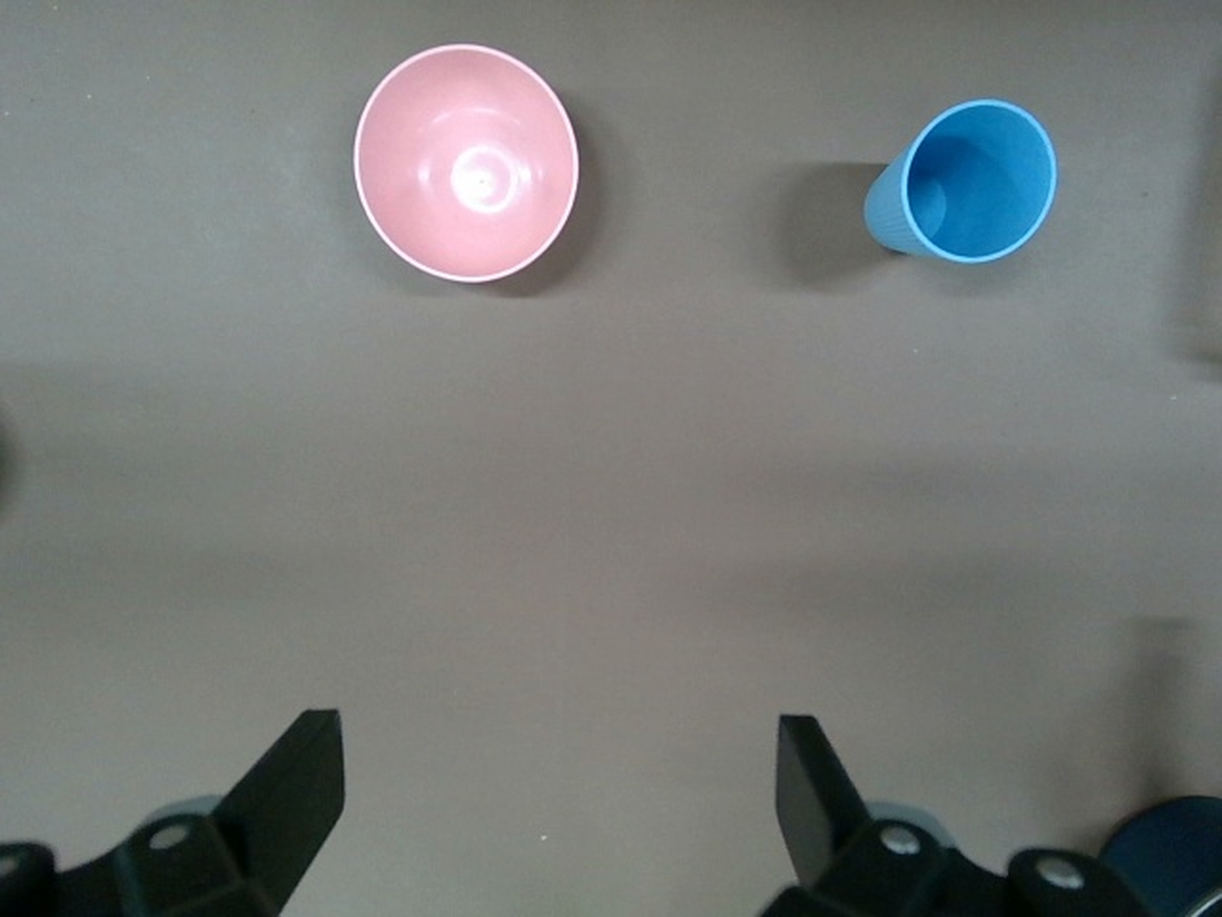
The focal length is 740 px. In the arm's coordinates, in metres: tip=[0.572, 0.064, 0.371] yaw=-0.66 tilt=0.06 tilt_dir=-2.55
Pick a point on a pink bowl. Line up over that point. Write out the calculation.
Pink bowl: at (464, 161)
Spot straight below the gripper: (605, 453)
Gap right in the image ≈ -0.089 m
Gap up in the image ≈ 0.198 m
Image right, in the arm's axes = (cos(yaw), sin(yaw)) = (cos(-0.66), sin(-0.66)) = (0.790, -0.613)
Image up, in the arm's axes = (-sin(yaw), cos(yaw)) = (0.613, 0.790)
Move = gap right · image right + gap up · image up = -0.089 · (0.790, -0.613) + 0.198 · (0.613, 0.790) = (0.051, 0.211) m
Goal = tip + move = (0.572, 0.064) + (0.051, 0.211) = (0.623, 0.275) m
Length of the move = √(0.051² + 0.211²) = 0.217 m
Lined up to begin with (within 0.02 m)? 0.217 ≥ 0.02, so no
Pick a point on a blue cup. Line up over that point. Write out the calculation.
Blue cup: at (969, 191)
Spot straight below the gripper: (605, 453)
Gap right in the image ≈ 0.233 m
Gap up in the image ≈ 0.172 m
Image right, in the arm's axes = (cos(yaw), sin(yaw)) = (cos(-0.66), sin(-0.66)) = (0.790, -0.613)
Image up, in the arm's axes = (-sin(yaw), cos(yaw)) = (0.613, 0.790)
Move = gap right · image right + gap up · image up = 0.233 · (0.790, -0.613) + 0.172 · (0.613, 0.790) = (0.290, -0.007) m
Goal = tip + move = (0.572, 0.064) + (0.290, -0.007) = (0.862, 0.057) m
Length of the move = √(0.290² + (-0.007)²) = 0.290 m
Lined up to begin with (within 0.02 m)? 0.290 ≥ 0.02, so no
